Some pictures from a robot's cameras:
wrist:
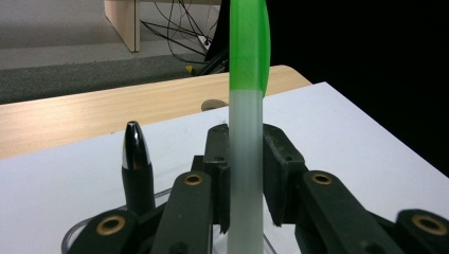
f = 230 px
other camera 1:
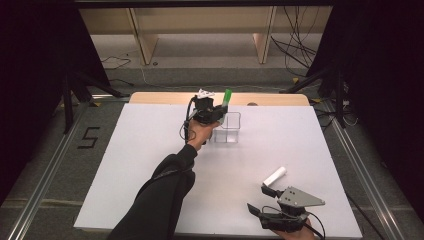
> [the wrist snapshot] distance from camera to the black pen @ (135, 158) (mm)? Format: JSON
{"result_mm": 83}
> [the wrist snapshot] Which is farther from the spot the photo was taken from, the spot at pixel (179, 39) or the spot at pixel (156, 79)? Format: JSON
{"result": "spot at pixel (179, 39)"}
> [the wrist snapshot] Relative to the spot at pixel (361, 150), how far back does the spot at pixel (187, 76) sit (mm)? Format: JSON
{"result_mm": 1229}
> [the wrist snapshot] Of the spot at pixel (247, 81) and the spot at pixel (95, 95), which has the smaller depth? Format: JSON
{"result": "spot at pixel (247, 81)"}
